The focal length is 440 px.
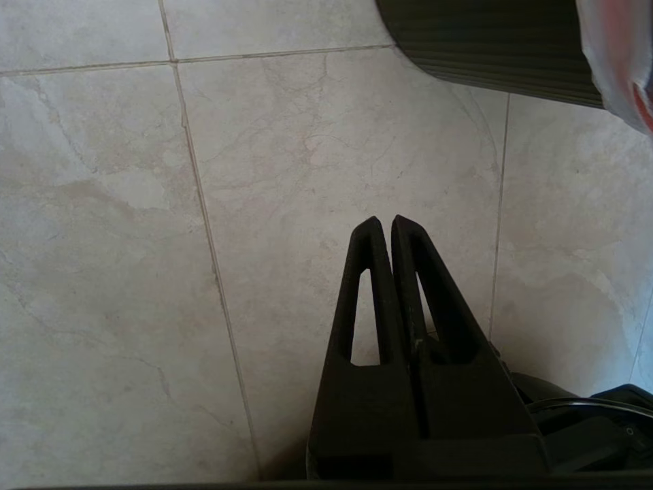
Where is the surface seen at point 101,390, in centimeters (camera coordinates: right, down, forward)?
(-20.3, 13.2, 40.8)

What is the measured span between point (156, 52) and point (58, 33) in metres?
0.060

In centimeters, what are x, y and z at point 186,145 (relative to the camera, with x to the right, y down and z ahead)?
(-11.0, -7.8, 35.5)

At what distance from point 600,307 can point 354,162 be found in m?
0.432

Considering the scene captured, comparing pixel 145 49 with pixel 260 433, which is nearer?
pixel 145 49

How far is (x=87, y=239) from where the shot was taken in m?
0.358

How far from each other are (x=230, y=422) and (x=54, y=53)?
0.360m

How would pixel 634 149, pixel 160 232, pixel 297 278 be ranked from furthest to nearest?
pixel 634 149, pixel 297 278, pixel 160 232

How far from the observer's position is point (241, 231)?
394 millimetres

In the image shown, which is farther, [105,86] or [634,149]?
[634,149]

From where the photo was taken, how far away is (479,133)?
434 mm

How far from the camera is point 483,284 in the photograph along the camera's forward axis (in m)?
0.508

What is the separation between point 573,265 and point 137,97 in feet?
1.689

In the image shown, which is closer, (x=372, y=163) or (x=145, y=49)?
(x=145, y=49)

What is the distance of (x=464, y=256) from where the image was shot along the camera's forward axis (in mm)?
484

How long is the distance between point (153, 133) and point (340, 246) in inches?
7.45

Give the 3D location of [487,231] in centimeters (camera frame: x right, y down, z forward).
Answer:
(17.6, -1.6, 48.1)

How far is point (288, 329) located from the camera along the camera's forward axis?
0.446 meters

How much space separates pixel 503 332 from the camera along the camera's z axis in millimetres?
547

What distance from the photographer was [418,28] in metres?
0.335

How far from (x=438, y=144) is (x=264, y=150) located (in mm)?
167

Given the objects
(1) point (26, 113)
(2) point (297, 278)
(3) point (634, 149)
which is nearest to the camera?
(1) point (26, 113)

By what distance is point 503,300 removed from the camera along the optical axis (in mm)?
527
